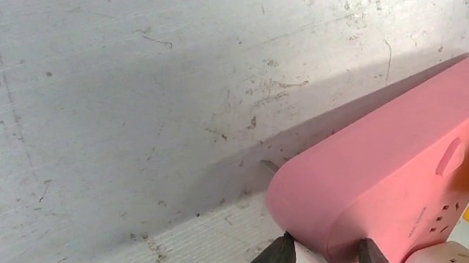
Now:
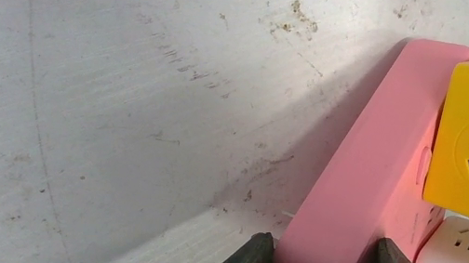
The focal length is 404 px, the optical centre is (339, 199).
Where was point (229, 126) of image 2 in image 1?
[234, 33]
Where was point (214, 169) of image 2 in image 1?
[213, 85]
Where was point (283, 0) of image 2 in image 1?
out of view
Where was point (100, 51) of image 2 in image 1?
out of view
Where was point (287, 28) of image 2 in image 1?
out of view
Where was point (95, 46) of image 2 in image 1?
out of view
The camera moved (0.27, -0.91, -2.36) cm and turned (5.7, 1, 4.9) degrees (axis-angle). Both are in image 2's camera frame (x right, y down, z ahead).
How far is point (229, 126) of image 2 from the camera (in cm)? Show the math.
Same point in image 1: (234, 33)
Lens distortion: small
With the camera's turn undone = (234, 33) rotated by (-5.7, -1, -4.9) degrees = (218, 87)
Disparity in y = 87 - 126 = -39 px
Pixels from centre = 87 - 199 = -112 px
Depth = (focal length * move down - pixels from centre * move ahead) / disparity = (404 * (-0.91) - (-112) * (-2.36)) / (-39) = (-367.64 - 264.32) / (-39) = -631.96 / (-39) = 16.2 cm
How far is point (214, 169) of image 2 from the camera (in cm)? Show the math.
Same point in image 1: (213, 85)
Lens distortion: small
With the camera's turn undone = (213, 85) rotated by (-5.7, -1, -4.9) degrees = (201, 138)
Disparity in y = 138 - 169 = -31 px
Pixels from centre = 138 - 199 = -61 px
Depth = (focal length * move down - pixels from centre * move ahead) / disparity = (404 * (-0.91) - (-61) * (-2.36)) / (-31) = (-367.64 - 143.96) / (-31) = -511.6 / (-31) = 16.5 cm
